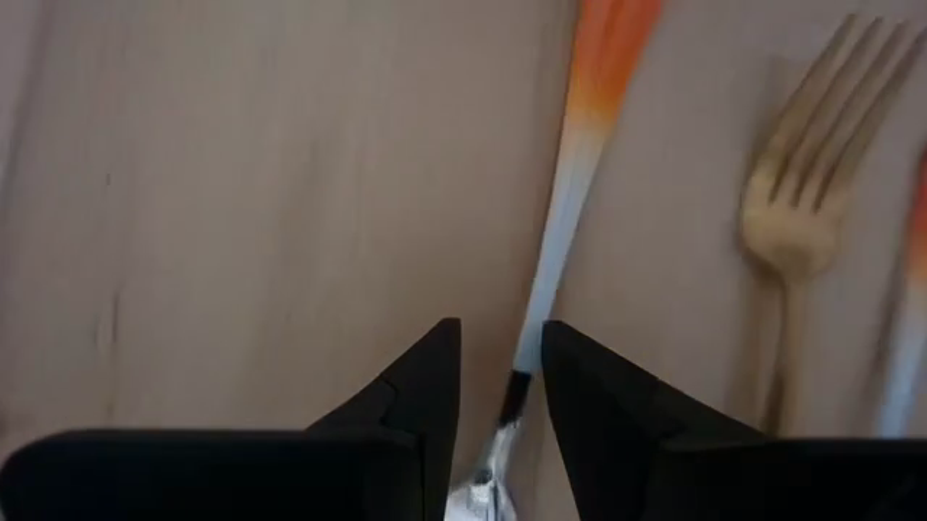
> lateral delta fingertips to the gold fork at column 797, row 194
right: 3.0 inches
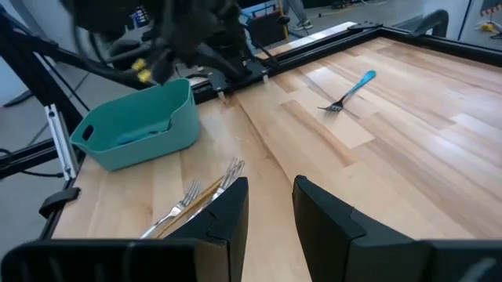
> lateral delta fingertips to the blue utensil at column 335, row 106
right: 5.2 inches
